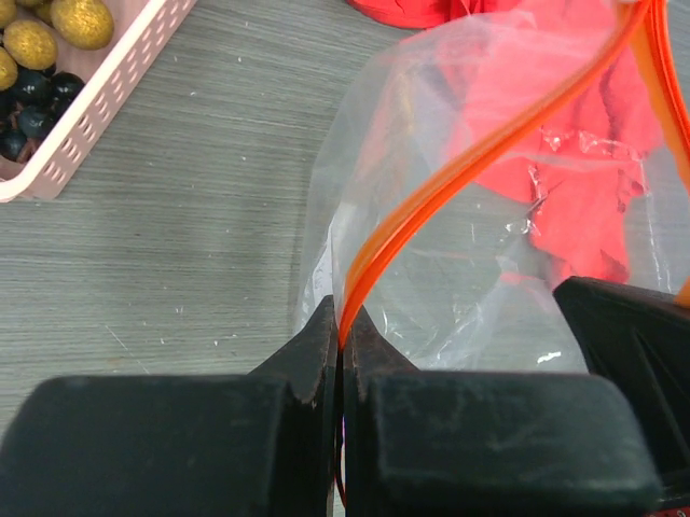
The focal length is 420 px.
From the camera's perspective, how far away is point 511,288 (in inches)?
15.36

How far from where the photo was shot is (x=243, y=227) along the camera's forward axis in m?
0.299

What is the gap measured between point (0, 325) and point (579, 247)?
45.8 centimetres

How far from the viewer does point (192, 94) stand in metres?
0.286

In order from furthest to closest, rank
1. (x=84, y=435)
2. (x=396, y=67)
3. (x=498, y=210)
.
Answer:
(x=498, y=210) → (x=396, y=67) → (x=84, y=435)

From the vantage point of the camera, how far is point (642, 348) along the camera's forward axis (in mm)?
148

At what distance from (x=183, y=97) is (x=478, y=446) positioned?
30.6cm

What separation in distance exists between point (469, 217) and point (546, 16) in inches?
7.51

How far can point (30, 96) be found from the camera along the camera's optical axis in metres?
0.217

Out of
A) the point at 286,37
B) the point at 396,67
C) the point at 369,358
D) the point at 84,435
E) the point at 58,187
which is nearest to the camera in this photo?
the point at 84,435

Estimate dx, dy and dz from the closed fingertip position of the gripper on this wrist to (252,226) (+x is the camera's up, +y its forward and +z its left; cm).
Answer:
(4.1, 15.2, 6.4)

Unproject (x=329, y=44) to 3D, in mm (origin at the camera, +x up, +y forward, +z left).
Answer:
(167, 324, 13)

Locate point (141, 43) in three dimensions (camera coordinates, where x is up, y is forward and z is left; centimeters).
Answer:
(11.9, 22.9, 11.1)

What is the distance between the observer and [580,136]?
391 millimetres

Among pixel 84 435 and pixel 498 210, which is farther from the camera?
pixel 498 210

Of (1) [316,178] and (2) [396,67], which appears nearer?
(1) [316,178]

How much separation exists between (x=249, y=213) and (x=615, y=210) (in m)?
0.352

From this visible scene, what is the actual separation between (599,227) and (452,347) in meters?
0.199

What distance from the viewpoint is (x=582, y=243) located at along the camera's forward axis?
1.328 feet

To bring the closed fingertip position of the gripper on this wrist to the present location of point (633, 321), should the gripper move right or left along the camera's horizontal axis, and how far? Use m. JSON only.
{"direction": "right", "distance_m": 0.106}

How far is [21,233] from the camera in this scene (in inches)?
9.80

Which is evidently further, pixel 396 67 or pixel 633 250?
pixel 633 250

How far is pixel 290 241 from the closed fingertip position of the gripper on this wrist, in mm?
170

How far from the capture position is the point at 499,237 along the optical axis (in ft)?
1.268

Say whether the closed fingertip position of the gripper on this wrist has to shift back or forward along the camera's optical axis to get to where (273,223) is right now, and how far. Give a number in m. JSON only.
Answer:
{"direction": "forward", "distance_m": 0.158}

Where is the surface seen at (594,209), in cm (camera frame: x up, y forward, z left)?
(4.9, 40.6, -24.1)

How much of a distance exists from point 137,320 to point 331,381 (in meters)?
0.230
